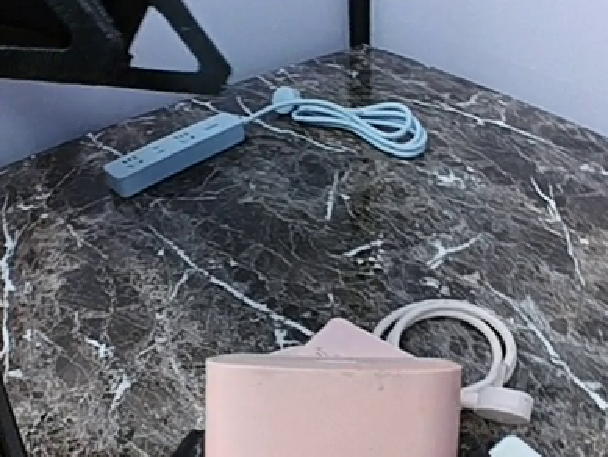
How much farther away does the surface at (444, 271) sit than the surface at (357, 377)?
35.9 cm
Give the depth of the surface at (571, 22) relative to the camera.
61.0 cm
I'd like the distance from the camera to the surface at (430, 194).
53.0 cm
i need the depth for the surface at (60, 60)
13.9 cm
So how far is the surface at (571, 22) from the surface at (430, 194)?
33.5 cm
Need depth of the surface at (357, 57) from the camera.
86.7 cm
